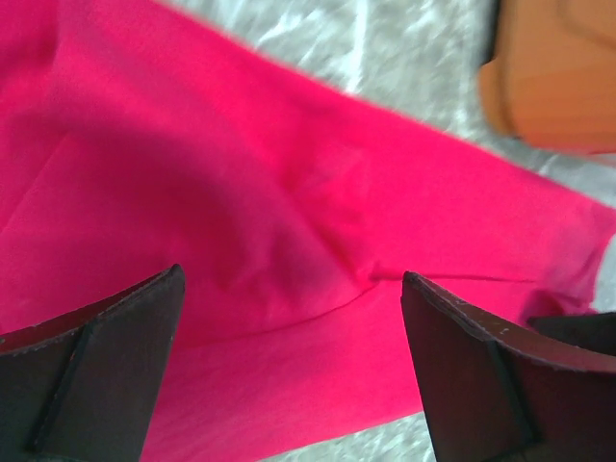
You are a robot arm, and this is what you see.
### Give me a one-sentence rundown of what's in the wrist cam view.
A bright pinkish-red cloth with some folds lies on a speckled grey surface, with the dark gripper fingers at the bottom and part of an orange-brown object at the top right.

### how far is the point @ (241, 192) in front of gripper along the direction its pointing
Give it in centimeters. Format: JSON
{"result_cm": 5.2}

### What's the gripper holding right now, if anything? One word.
Nothing

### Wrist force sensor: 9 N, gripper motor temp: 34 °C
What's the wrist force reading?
The wrist force sensor reads 9 N.

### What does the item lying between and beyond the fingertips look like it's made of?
It looks like soft fabric.

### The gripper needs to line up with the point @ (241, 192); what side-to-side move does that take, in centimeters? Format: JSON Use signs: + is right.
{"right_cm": -2.7}

